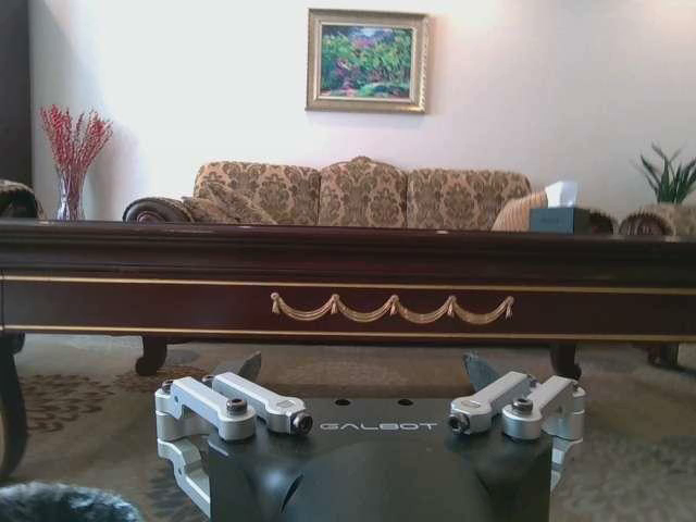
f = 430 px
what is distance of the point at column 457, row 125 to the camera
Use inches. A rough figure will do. 111 inches or so.
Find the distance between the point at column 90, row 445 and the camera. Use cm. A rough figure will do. Roughly 97 centimetres.
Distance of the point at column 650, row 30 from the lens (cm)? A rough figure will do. The depth is 281 centimetres.
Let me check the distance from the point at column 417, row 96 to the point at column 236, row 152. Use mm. Somewhere around 1243 millimetres.
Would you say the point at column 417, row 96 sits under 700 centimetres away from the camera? yes
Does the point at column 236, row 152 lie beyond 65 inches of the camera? yes
